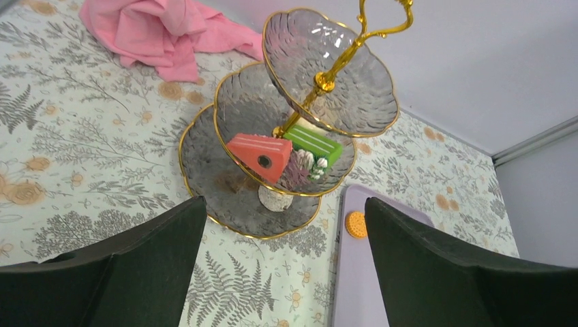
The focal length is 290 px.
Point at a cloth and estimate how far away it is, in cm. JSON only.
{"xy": [155, 30], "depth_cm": 45.3}
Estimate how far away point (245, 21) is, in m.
0.647
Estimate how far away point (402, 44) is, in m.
0.636
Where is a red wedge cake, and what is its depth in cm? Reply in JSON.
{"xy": [264, 151], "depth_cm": 32.4}
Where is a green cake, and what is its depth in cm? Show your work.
Position in the image: (307, 141)
Endpoints: (288, 130), (337, 158)
Size in pixels = √((337 − 288)² + (158 − 130)²) = 56 px
True size ≈ 7.3 cm
Distance = focal length × true size / size in pixels = 290 × 7.3 / 56 = 37.8 cm
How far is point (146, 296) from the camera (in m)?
0.089
